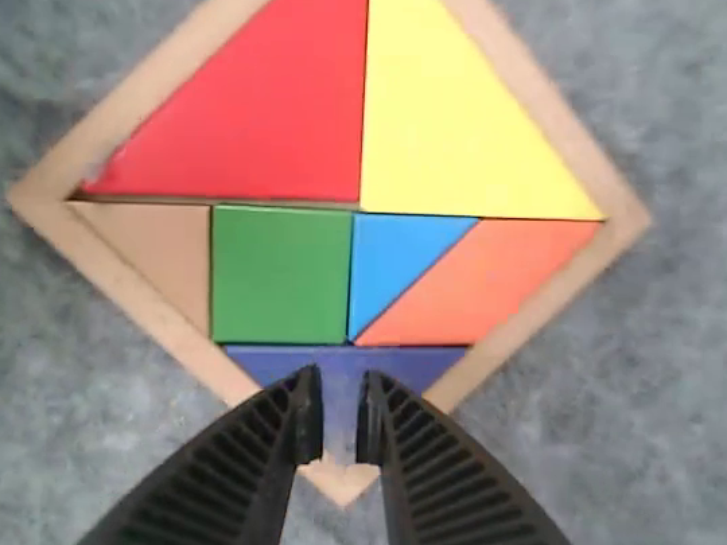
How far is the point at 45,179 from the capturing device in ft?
0.489

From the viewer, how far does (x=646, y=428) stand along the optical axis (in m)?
0.190

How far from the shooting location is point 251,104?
0.492 feet

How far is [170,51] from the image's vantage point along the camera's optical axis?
148mm

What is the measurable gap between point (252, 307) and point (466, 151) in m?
0.069

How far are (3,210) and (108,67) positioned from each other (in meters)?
0.045

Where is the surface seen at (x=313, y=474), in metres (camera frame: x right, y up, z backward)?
(-0.014, -0.057, -0.170)

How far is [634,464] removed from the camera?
0.191 meters

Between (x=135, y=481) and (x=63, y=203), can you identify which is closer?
(x=63, y=203)

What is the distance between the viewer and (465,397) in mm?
180

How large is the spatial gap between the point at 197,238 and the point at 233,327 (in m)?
0.025

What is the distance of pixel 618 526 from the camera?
0.193m

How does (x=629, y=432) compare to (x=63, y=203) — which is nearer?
(x=63, y=203)

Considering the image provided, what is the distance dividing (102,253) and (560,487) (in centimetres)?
15.0

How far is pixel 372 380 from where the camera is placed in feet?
0.418

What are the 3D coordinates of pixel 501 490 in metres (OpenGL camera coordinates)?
(0.021, -0.034, -0.092)

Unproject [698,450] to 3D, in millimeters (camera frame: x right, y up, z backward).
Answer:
(108, -57, -194)

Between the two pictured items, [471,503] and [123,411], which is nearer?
[471,503]

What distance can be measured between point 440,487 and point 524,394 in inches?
3.75

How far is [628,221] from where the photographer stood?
16.8 centimetres

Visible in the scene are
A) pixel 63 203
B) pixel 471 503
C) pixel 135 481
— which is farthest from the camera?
pixel 135 481

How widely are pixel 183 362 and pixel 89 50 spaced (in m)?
0.081

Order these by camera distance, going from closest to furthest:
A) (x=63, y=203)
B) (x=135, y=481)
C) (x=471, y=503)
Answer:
(x=471, y=503) < (x=63, y=203) < (x=135, y=481)
